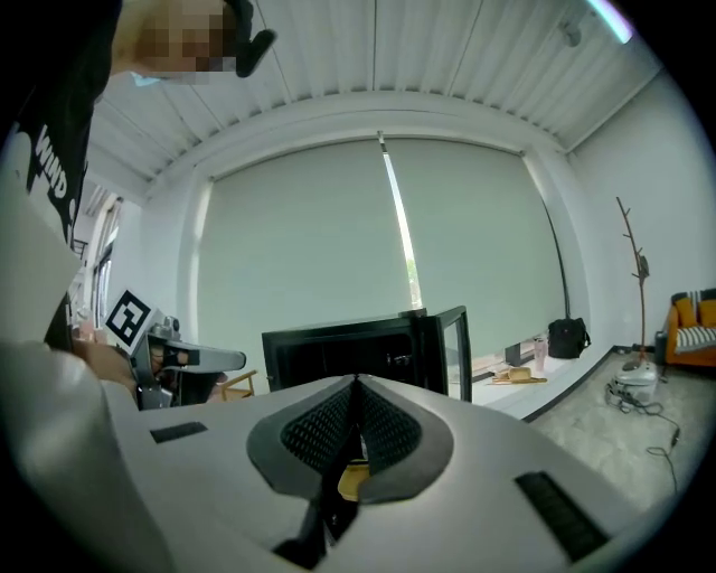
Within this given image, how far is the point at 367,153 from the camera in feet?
4.177

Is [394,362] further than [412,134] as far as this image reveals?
No

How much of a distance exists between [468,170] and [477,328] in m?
1.433

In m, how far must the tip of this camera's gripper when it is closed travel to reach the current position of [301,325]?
1.083

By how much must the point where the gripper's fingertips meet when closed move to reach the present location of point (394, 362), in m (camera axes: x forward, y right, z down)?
(0.297, 0.100, 0.139)

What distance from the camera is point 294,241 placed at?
1179 millimetres

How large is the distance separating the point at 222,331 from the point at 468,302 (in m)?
1.884

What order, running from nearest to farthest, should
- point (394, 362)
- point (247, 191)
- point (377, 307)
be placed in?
1. point (394, 362)
2. point (377, 307)
3. point (247, 191)

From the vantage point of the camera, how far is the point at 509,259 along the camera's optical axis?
113.5 centimetres

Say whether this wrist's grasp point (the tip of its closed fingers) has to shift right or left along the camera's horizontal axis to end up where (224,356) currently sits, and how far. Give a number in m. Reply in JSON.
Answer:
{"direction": "left", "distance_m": 0.167}

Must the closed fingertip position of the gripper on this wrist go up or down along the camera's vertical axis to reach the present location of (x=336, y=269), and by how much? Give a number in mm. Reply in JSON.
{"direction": "up", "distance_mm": 174}

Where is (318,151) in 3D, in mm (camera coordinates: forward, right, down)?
(1293, -367, -1249)

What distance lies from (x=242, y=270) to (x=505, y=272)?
2.103m

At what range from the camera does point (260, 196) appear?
124.8cm

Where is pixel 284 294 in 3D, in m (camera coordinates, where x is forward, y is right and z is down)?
(1.128, -0.515, 0.057)

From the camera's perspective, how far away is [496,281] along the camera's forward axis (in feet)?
3.640

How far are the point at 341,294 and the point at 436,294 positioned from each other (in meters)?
0.651

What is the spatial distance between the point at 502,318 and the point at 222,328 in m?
2.213

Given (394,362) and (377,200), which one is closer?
(394,362)

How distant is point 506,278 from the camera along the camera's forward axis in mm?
1114

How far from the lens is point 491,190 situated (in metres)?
1.220

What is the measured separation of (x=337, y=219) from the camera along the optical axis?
46.91 inches

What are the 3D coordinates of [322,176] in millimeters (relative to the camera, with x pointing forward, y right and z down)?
(1251, -295, -927)

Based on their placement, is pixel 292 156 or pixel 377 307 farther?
pixel 292 156

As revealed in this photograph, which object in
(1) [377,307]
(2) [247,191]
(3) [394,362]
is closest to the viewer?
(3) [394,362]

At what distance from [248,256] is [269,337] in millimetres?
1082

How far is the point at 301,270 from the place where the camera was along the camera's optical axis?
1.148 m
